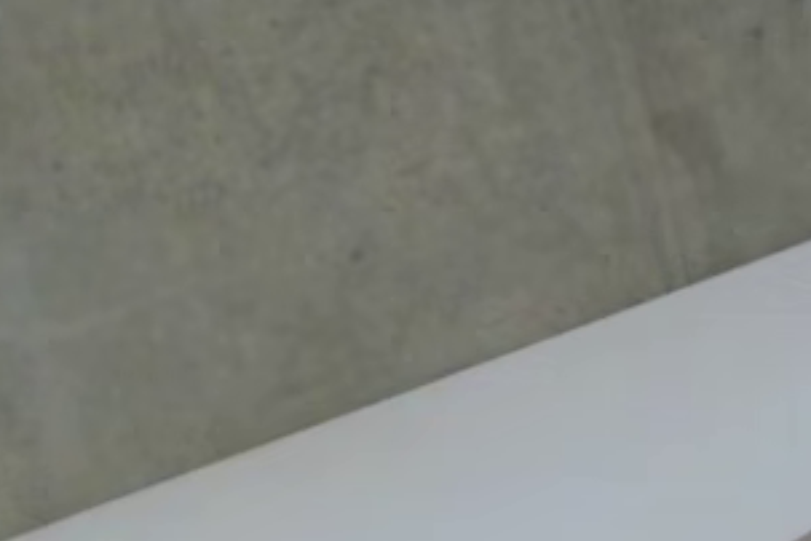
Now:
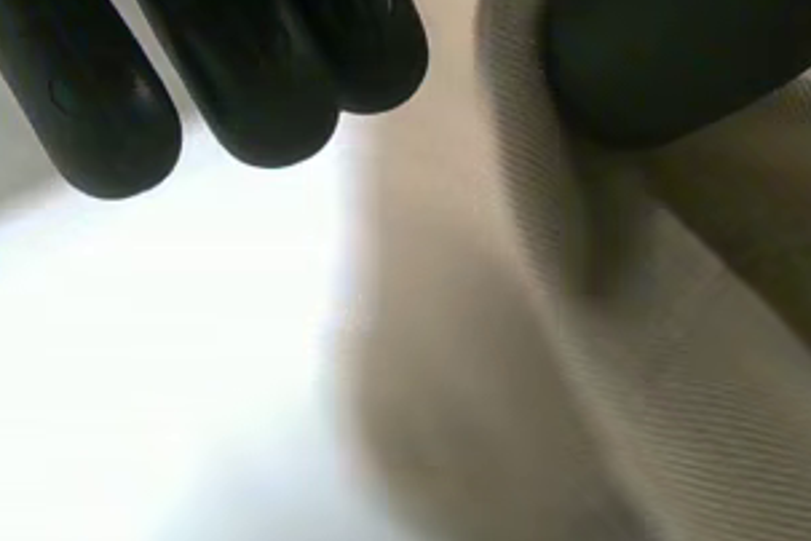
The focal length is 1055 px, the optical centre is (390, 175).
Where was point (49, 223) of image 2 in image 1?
[630, 346]
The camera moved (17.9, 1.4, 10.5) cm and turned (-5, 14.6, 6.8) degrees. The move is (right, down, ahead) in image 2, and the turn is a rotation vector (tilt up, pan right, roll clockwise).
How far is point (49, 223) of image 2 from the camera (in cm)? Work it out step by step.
In image 1: (630, 346)
Lens distortion: small
Without the rotation = (630, 346) rotated by (5, -14.6, -6.8) degrees = (369, 236)
Shift in x = 369 − 49 = 320 px
Pixels from centre = 369 − 390 = -21 px
Depth = (focal length × move right − pixels from centre × move ahead) / shift = (1055 × 17.9 − (-21) × 10.5) / 320 = (18884.5 − (-220.5)) / 320 = 19105 / 320 = 59.7 cm
